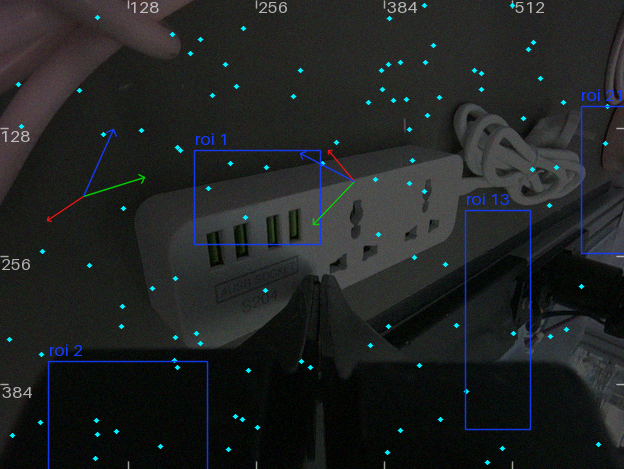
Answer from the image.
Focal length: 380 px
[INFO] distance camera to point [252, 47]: 13.9 centimeters
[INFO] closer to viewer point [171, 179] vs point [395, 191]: point [171, 179]
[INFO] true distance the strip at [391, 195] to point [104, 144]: 11.3 centimeters
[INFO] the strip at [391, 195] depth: 17.0 centimeters
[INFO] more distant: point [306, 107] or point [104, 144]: point [306, 107]
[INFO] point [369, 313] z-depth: 23.9 centimeters
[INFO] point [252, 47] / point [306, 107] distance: 3.4 centimeters
